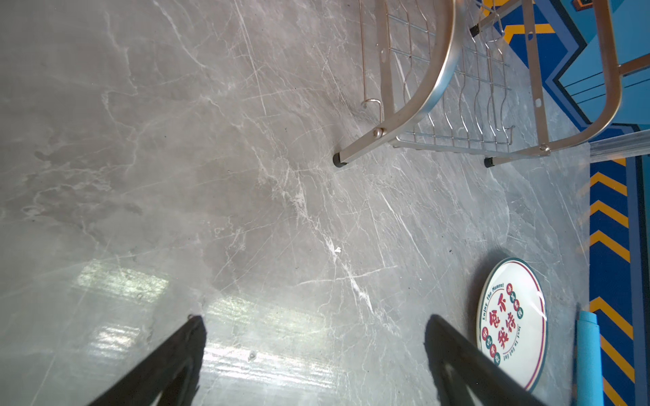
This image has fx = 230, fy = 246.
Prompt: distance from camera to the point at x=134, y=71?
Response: 19.0 centimetres.

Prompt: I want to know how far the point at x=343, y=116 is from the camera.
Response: 27.7 centimetres.

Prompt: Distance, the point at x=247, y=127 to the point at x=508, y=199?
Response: 47.9 centimetres.

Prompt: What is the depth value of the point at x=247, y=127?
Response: 22.6 centimetres.

